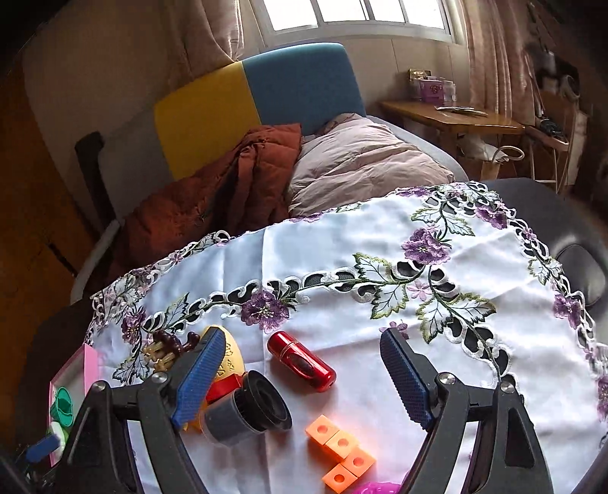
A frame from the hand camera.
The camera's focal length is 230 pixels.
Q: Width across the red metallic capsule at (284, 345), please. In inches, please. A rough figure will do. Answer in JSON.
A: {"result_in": 1}
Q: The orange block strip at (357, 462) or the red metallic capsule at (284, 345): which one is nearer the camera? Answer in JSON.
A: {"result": "orange block strip"}
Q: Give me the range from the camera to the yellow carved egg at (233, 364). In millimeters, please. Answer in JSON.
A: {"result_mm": 198}
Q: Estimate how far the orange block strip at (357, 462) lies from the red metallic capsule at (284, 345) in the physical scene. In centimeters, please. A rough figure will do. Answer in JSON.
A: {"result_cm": 12}
